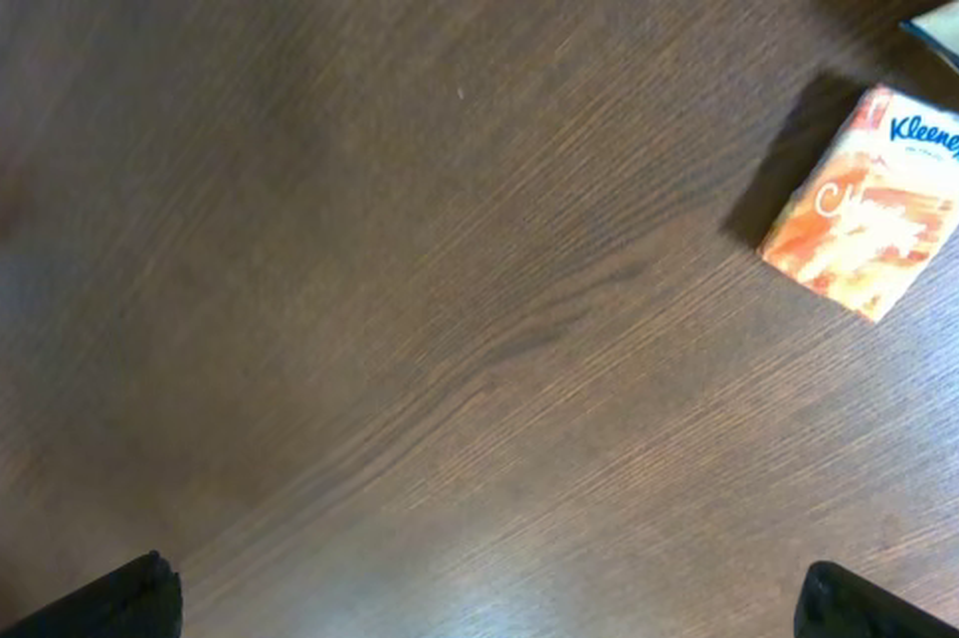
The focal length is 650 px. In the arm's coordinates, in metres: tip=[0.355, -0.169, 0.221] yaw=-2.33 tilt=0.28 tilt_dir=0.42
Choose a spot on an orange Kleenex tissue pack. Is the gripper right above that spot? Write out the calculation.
Orange Kleenex tissue pack: at (910, 167)
Going straight down, the gripper lands at: (615, 283)
Gap right in the image ≈ 0.105 m
Gap up in the image ≈ 0.056 m
Image right, in the arm's axes = (cos(yaw), sin(yaw)) = (cos(-2.33), sin(-2.33)) = (-0.688, -0.725)
Image up, in the arm's axes = (-sin(yaw), cos(yaw)) = (0.725, -0.688)
Move = gap right × image right + gap up × image up = 0.105 × (-0.688, -0.725) + 0.056 × (0.725, -0.688) = (-0.032, -0.115) m
New position = tip + move = (0.355, -0.169) + (-0.032, -0.115) = (0.323, -0.284) m
Length of the move = √((-0.032)² + (-0.115)²) = 0.119 m
Lined up (within 0.02 m)? 0.119 ≥ 0.02, so no
